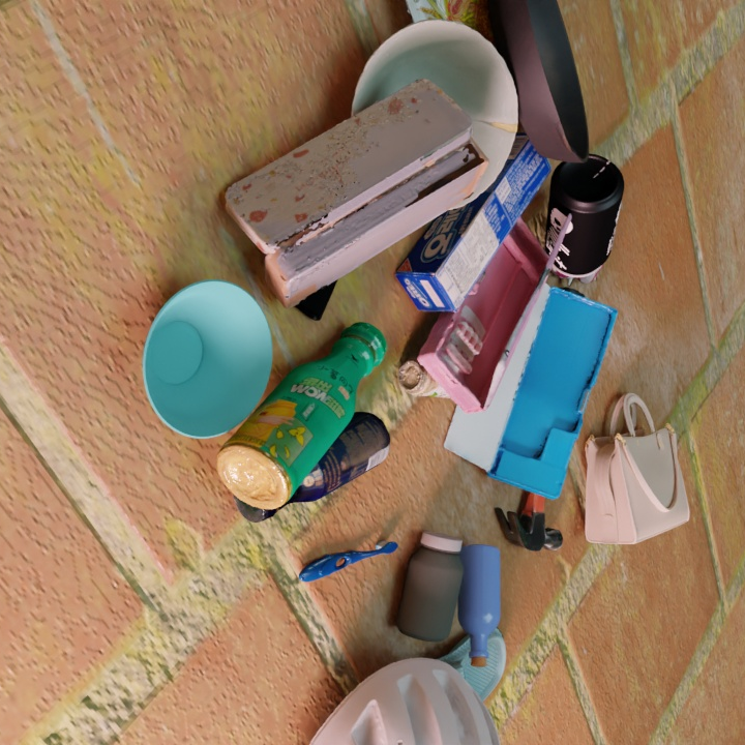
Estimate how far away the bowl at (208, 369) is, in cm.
73.6
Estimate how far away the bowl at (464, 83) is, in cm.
88.4
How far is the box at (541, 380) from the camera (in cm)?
112.1
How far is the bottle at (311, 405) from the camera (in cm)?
81.8
